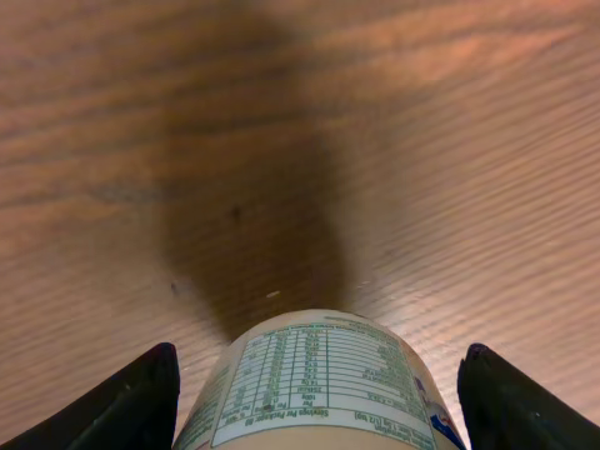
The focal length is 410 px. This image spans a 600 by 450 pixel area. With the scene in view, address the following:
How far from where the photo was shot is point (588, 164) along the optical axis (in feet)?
0.522

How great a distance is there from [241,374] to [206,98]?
0.108m

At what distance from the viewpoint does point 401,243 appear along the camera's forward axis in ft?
0.515

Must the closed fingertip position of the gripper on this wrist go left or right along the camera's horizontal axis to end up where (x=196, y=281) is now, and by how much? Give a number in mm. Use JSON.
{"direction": "left", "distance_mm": 41}

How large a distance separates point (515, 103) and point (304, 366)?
0.139 metres

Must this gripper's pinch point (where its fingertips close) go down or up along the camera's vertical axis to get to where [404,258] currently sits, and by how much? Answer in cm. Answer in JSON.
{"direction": "up", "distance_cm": 2.1}

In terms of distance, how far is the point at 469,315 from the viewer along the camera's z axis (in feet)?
0.523

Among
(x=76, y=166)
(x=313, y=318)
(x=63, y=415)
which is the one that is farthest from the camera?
(x=76, y=166)

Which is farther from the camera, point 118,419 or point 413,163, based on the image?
point 413,163

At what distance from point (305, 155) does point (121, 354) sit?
0.102 m

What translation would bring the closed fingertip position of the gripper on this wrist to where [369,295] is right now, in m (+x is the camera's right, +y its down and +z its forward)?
(0.025, -0.007, 0.062)

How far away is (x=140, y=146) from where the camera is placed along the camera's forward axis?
152mm

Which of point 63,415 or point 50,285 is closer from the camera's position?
point 63,415

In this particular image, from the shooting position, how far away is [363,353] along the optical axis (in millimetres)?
82

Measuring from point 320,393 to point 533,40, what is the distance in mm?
161

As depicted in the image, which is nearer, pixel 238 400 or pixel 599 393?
pixel 238 400

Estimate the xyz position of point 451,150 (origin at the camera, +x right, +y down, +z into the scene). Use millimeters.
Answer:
(60, -29, 157)

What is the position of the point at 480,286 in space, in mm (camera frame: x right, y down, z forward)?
(72, 25, 159)

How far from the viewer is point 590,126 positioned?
0.521 feet

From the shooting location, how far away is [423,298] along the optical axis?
15.8 centimetres

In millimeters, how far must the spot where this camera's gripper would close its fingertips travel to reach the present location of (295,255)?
65

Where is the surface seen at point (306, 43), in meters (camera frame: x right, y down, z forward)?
(0.003, -0.069, 0.153)

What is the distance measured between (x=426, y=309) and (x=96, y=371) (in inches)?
5.04

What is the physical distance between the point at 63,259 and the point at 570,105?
20.5 cm

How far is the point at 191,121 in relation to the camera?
0.500ft

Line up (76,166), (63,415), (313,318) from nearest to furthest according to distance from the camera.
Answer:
1. (63,415)
2. (313,318)
3. (76,166)

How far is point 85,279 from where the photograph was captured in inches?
5.99
